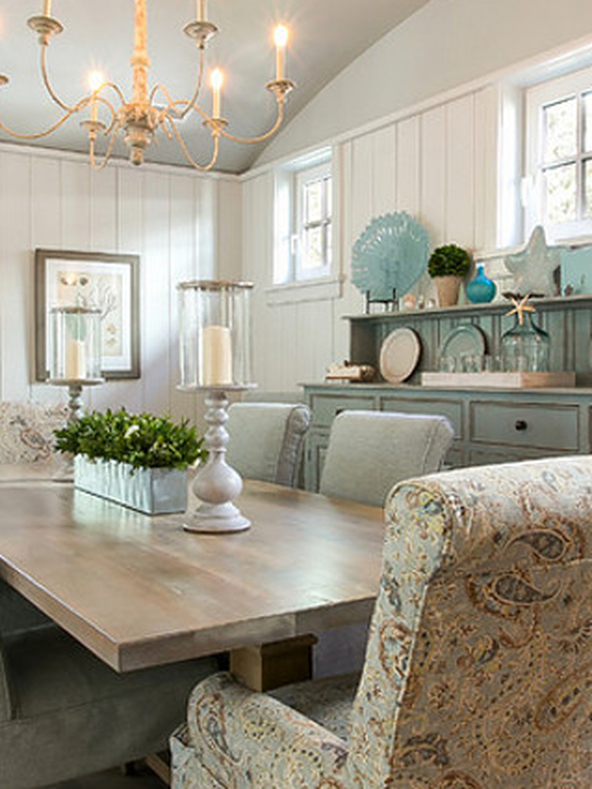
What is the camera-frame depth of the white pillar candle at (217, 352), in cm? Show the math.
Opposite edges: (214, 324), (216, 388)
True size across the line of sight ≈ 13.9 cm
Size in the image = √((216 - 214)² + (388 - 324)²) = 64 px
Focal length ≈ 830 px
Depth = focal length × true size / size in the image = 830 × 13.9 / 64 = 180.3 cm
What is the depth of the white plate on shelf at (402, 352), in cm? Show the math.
Opposite edges: (400, 326), (400, 384)
True size across the line of sight ≈ 25.9 cm
Size in the image = 384 - 326 = 58 px
Depth = focal length × true size / size in the image = 830 × 25.9 / 58 = 370.6 cm
